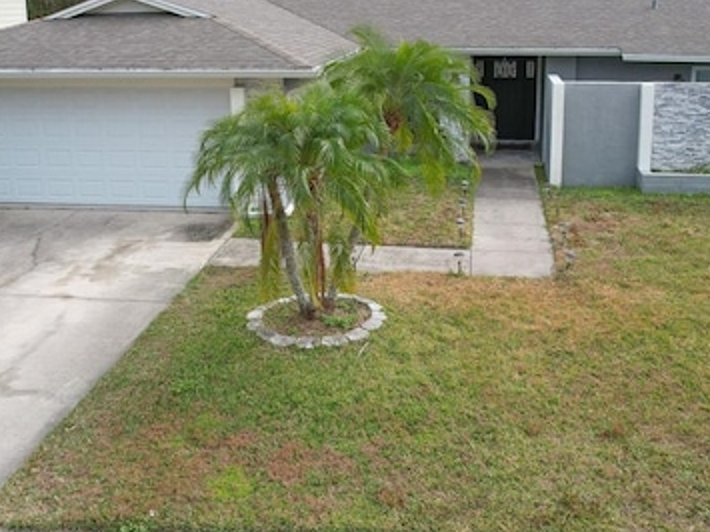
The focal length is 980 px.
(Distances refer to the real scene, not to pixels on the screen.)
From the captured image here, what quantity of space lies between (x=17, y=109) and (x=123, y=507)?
9885mm

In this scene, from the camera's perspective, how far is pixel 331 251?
9.36 metres

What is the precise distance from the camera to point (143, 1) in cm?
1573

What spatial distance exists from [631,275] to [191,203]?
6.67m

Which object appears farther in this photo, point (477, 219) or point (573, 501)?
point (477, 219)

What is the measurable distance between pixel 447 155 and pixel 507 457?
138 inches

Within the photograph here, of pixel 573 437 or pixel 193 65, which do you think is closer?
pixel 573 437

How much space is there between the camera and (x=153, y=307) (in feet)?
34.0

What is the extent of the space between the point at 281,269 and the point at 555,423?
137 inches

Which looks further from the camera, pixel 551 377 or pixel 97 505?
pixel 551 377

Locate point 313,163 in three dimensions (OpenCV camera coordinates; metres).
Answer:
(-0.36, -0.88, 8.35)

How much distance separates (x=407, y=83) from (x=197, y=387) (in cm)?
343

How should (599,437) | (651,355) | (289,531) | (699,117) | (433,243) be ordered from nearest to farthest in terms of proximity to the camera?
(289,531) → (599,437) → (651,355) → (433,243) → (699,117)

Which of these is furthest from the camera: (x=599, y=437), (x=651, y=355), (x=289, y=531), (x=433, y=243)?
(x=433, y=243)

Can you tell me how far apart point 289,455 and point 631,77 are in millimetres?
13328

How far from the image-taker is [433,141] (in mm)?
9331

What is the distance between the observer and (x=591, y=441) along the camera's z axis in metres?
7.26

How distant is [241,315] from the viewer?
990 cm

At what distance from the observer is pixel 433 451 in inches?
281

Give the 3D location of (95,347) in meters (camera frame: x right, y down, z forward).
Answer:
(-2.49, 0.78, 9.28)

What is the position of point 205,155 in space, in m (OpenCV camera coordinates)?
(-1.30, -0.96, 8.51)

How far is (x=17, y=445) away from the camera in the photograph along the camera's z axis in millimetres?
7345

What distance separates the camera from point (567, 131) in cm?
1608
